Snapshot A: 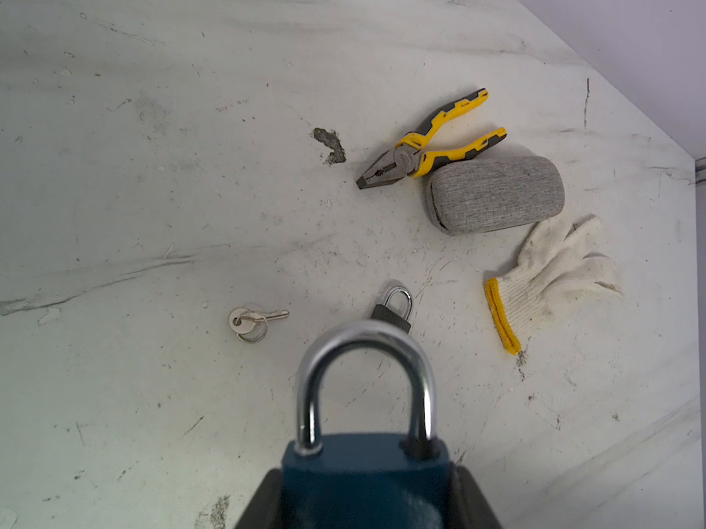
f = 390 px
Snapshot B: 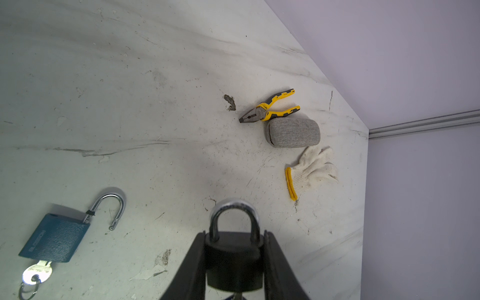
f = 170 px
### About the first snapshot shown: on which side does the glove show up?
right

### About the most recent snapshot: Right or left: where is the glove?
right

